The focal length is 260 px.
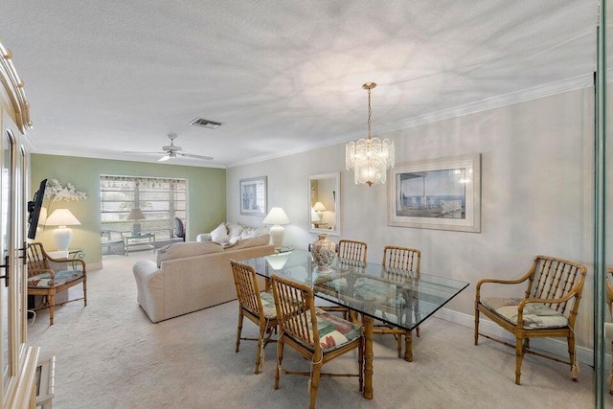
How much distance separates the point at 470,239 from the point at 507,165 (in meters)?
0.83

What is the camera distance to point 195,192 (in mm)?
6781

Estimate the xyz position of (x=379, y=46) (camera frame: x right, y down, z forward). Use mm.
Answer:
(480, -1036, 1719)

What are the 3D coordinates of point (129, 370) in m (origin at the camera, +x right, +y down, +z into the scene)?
(-1.44, 1.35, 2.14)

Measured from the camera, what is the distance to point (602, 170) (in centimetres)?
103

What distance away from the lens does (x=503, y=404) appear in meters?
1.77

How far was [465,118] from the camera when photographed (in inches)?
112

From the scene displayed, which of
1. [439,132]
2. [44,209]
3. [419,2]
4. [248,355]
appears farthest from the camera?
[44,209]

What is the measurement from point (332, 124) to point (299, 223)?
6.93 feet

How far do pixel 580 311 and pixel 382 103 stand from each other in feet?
8.43

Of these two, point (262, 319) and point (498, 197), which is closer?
point (262, 319)

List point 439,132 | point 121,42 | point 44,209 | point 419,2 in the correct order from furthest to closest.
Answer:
point 44,209 → point 439,132 → point 121,42 → point 419,2

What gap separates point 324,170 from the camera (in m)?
4.41

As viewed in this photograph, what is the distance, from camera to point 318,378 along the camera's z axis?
1.65 meters

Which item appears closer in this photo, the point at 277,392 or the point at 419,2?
the point at 419,2

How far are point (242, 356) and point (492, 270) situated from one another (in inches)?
102

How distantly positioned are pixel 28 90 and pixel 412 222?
409 centimetres

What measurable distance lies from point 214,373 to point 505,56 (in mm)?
3238

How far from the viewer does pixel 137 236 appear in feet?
22.4

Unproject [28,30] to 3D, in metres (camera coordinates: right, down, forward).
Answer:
(-1.61, -1.01, 1.52)

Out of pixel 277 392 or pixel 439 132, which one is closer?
pixel 277 392

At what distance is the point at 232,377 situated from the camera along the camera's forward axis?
2045 millimetres

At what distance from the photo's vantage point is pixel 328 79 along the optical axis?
2.19 meters
